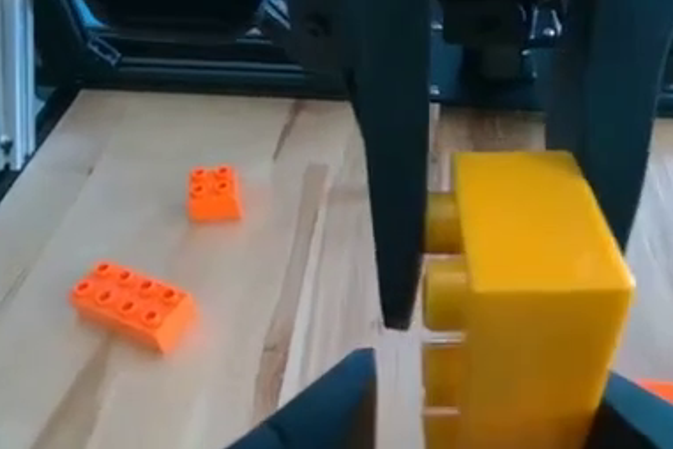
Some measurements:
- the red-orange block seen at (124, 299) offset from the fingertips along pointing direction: 204 millimetres
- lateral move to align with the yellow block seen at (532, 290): right: 4 millimetres
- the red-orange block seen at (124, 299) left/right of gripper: left
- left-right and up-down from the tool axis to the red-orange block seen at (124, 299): left: 175 millimetres; down: 73 millimetres
